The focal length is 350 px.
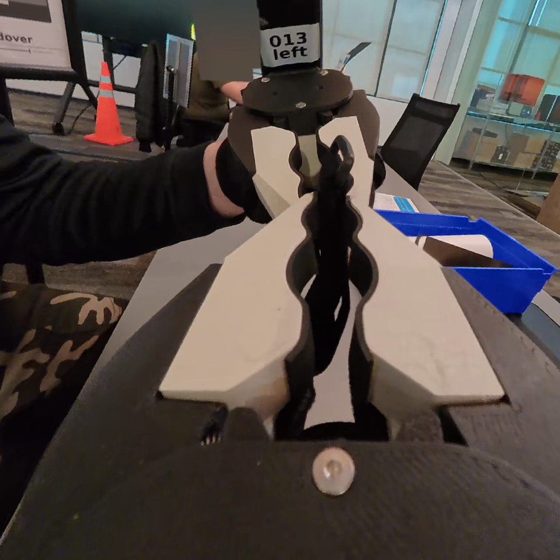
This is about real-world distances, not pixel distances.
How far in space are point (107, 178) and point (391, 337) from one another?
14.24 inches

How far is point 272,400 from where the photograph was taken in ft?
0.25

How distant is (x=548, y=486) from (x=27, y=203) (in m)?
0.44

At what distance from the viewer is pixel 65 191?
368mm

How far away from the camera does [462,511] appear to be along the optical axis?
47 mm

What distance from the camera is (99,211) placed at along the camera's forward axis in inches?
14.26

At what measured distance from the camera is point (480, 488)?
49 millimetres

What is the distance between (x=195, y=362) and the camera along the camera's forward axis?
75 millimetres

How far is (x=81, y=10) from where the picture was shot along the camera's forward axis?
3.05 m

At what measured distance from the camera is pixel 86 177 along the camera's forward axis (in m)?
0.37

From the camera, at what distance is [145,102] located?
81.64 inches

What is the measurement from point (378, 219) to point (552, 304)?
0.71 metres

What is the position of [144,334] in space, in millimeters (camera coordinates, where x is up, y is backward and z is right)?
(-10, -82, -28)

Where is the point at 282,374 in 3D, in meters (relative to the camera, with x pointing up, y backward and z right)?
(-0.018, -0.073, 0.002)

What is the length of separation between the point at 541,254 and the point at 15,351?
314.4 cm

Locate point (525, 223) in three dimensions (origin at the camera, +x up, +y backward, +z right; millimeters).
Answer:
(566, -3022, 2438)
